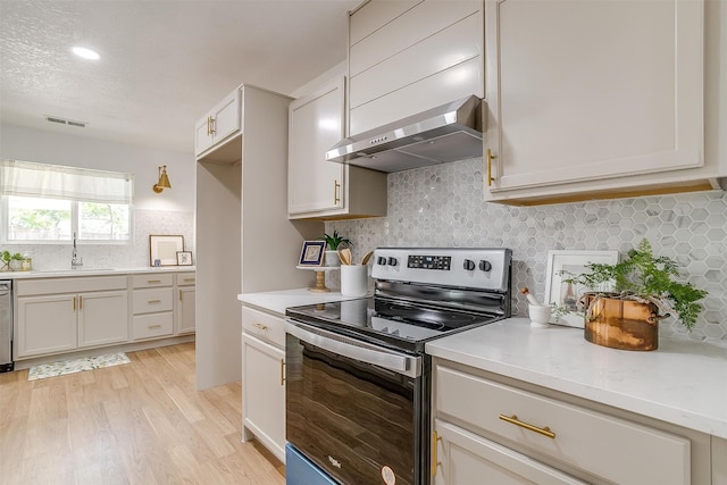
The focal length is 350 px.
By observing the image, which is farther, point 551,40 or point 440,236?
point 440,236

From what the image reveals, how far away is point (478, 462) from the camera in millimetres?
978

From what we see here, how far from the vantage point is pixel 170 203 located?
4.86 meters

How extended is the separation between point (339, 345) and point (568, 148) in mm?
1029

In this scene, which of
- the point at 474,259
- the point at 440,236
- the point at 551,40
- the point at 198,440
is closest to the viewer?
the point at 551,40

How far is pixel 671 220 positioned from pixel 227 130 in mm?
2416

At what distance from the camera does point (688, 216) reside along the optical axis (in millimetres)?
1141

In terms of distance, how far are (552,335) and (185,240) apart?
4.89 metres

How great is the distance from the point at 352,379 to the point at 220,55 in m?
2.33

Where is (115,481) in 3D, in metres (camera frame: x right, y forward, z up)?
(-1.28, 1.82, -1.23)

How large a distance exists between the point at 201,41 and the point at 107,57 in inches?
29.9

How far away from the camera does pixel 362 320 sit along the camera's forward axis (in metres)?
1.40

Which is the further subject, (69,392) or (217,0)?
(69,392)

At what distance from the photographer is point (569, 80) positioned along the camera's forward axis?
1.12 metres

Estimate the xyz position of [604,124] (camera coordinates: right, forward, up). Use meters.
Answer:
(0.71, 1.04, 0.35)

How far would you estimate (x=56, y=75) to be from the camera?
271 centimetres

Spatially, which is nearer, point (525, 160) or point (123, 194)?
point (525, 160)

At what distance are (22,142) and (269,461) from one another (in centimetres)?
440

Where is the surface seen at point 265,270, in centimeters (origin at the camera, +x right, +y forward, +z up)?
(-65, 234, -19)

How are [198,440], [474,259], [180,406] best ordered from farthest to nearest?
1. [180,406]
2. [198,440]
3. [474,259]

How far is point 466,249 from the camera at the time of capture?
5.24ft

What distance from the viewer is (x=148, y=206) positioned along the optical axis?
4672 millimetres

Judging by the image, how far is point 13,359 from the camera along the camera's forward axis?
3.34m
